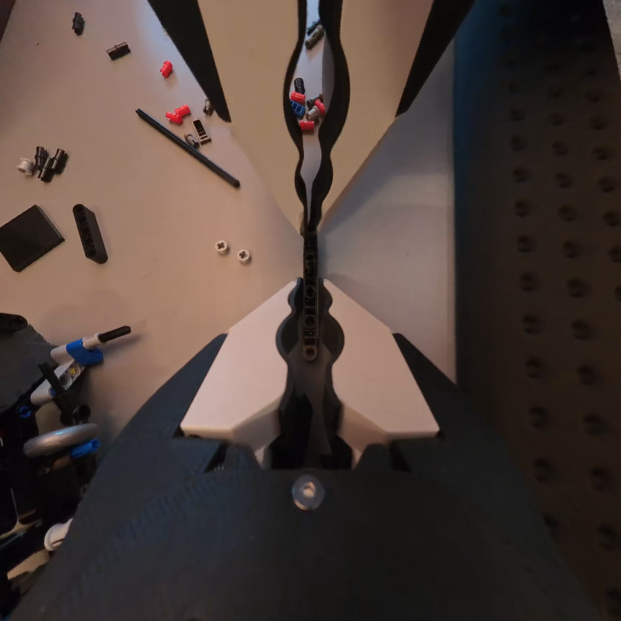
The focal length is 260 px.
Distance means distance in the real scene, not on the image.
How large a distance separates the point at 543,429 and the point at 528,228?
101 mm

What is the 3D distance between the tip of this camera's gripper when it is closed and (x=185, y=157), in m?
0.12

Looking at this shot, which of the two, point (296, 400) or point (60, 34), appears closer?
point (296, 400)

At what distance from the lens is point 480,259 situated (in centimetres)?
14.4

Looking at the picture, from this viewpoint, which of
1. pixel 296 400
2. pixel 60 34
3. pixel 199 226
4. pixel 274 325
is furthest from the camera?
pixel 60 34

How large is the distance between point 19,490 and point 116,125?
0.715ft

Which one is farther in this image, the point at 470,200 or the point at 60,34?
the point at 60,34

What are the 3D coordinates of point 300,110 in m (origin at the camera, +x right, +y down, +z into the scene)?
(-0.007, -0.139, 0.182)

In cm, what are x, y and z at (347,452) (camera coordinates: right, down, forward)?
(1.9, 7.3, 13.4)

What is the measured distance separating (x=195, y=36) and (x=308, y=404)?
0.14 m

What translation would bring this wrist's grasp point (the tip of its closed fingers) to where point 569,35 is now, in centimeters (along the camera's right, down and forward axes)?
(17.1, -16.6, 2.1)

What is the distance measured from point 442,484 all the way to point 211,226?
16.9cm

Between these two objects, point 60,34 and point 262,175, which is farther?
point 60,34

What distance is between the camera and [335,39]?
2.97 inches

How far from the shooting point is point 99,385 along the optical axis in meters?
0.14

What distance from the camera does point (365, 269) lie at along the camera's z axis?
157 millimetres

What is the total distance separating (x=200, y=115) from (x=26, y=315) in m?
0.17

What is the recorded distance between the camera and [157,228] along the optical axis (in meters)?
0.17

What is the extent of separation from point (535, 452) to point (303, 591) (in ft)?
0.42

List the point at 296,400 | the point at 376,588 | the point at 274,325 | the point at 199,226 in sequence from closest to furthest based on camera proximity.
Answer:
1. the point at 376,588
2. the point at 274,325
3. the point at 296,400
4. the point at 199,226

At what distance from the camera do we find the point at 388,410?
68 mm

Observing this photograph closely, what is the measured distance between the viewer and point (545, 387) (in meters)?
0.12

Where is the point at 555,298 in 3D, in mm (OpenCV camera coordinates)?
(123, -6, 131)

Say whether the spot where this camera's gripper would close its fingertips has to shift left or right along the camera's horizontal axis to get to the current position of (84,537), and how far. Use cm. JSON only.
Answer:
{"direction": "left", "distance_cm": 4.1}

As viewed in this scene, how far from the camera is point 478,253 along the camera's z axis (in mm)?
145

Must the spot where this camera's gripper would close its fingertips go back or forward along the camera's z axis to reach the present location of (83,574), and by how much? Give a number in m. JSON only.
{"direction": "back", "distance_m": 0.112}

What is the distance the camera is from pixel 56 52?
0.20 meters
